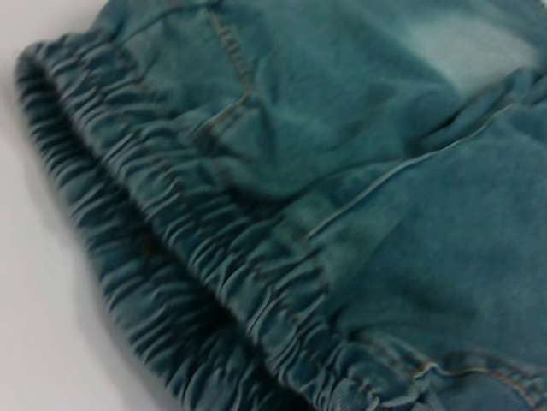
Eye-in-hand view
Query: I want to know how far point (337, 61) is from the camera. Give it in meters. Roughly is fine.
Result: 0.31 meters.
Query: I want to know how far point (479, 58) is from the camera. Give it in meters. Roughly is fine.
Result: 0.40 meters.
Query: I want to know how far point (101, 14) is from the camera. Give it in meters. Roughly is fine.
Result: 0.25 meters.
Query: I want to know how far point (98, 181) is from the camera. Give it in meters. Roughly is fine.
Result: 0.22 meters.
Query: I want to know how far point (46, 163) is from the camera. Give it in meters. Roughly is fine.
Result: 0.22 meters.
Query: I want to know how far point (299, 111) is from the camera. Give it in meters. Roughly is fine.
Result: 0.27 meters.
